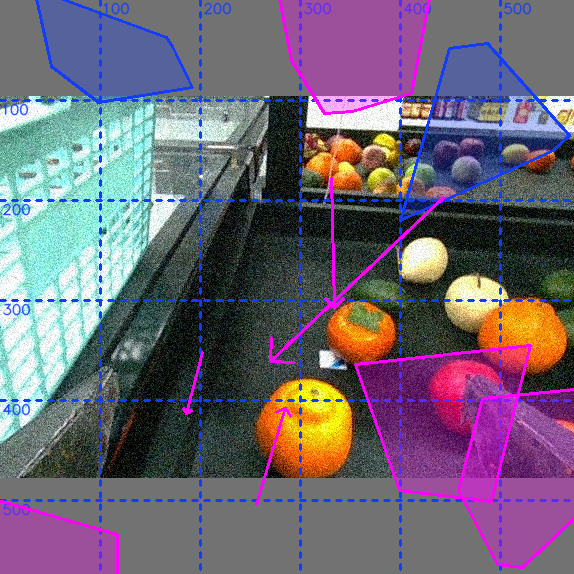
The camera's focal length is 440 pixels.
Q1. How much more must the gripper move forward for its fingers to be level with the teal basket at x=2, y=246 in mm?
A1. 117 mm

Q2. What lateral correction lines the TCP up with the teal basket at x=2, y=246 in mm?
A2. left 130 mm

